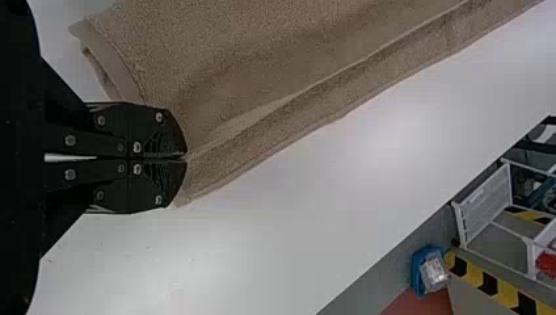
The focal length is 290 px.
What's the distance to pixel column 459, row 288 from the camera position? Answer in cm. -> about 198.3 centimetres
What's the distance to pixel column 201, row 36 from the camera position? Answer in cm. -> about 24.0 centimetres
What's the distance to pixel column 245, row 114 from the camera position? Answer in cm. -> about 26.8 centimetres
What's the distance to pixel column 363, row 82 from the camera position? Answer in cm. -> about 32.8 centimetres
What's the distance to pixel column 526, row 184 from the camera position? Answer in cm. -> about 226.1 centimetres
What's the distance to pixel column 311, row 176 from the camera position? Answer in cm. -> about 33.4 centimetres
